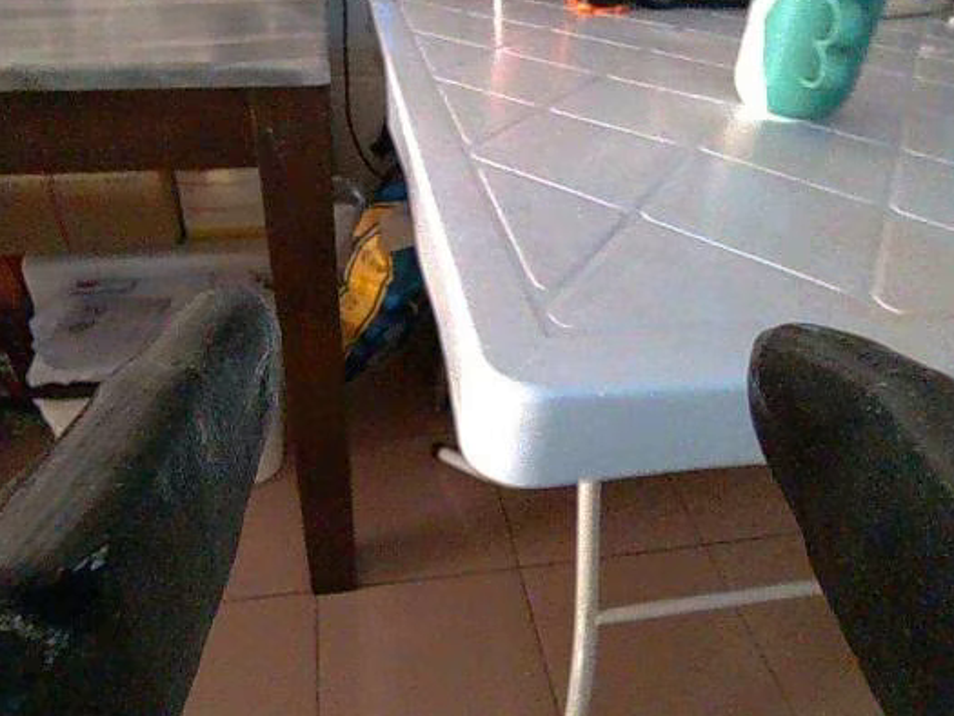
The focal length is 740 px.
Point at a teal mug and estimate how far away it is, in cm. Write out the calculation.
Position in the image: (814, 11)
Opposite edges: (747, 24), (867, 52)
Apparent size = √((867 - 747)² + (52 - 24)²) = 123 px
Actual size ≈ 7.3 cm
Depth = focal length · actual size / apparent size = 740 · 7.3 / 123 = 43.9 cm
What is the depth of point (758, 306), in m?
0.285
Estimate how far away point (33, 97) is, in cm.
52.3
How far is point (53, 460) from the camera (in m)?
0.066
